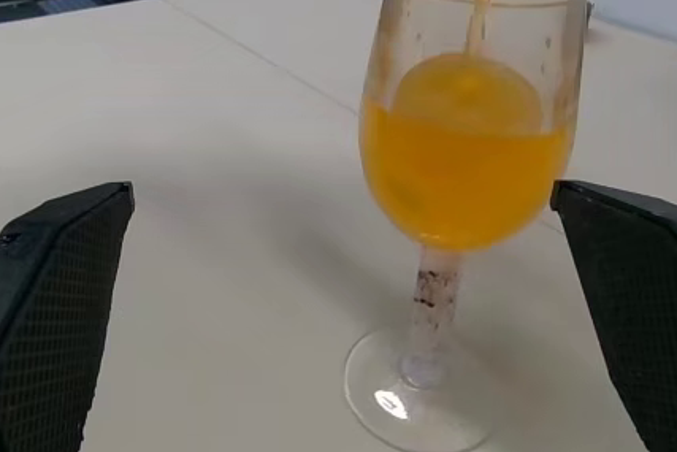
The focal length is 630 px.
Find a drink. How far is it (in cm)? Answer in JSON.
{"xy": [463, 157], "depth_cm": 18.0}
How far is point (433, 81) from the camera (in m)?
0.180
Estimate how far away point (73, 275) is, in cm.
7.6
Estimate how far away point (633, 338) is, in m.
0.080
